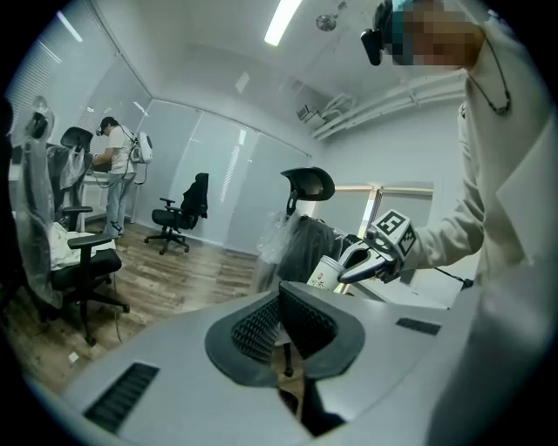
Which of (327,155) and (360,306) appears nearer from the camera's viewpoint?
(360,306)

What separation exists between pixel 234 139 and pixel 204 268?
2.191m

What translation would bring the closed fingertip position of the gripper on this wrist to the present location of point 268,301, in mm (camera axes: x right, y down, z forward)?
(-16, 1, -33)

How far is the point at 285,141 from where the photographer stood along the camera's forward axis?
2.431 m

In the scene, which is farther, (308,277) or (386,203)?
(386,203)

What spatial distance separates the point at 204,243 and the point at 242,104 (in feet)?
9.139

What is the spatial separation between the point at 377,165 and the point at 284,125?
6.281 ft

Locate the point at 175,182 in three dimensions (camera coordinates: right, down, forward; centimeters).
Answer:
(-181.9, -63.2, 190.7)

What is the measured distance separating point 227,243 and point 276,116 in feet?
8.952

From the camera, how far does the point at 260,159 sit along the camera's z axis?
7.673 ft

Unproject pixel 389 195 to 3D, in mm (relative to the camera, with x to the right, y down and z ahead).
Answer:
(1435, -303, 1427)

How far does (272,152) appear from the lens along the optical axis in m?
2.391

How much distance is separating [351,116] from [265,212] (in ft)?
7.566

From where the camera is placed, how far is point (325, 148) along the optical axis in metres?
2.732

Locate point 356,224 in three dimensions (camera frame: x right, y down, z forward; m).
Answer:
(1.122, 0.085, 1.782)

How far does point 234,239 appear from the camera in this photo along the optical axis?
7.921ft

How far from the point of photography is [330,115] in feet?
6.921

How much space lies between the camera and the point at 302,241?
600 mm

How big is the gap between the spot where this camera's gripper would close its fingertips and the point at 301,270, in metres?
0.516

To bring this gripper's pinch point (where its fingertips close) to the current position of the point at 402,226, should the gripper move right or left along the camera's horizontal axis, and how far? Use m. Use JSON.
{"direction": "right", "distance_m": 0.227}

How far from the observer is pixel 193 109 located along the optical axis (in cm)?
175.1

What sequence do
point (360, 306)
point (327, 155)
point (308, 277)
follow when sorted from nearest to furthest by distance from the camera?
point (360, 306) < point (308, 277) < point (327, 155)

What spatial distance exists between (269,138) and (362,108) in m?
1.677

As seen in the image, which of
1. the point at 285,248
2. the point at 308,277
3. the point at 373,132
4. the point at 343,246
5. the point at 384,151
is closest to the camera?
the point at 343,246

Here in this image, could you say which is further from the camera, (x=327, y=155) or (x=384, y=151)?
(x=327, y=155)

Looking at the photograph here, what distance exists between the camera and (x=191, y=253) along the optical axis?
1.748m

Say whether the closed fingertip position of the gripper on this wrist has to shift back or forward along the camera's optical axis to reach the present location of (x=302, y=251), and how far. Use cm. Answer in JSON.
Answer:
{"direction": "forward", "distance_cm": 48.3}
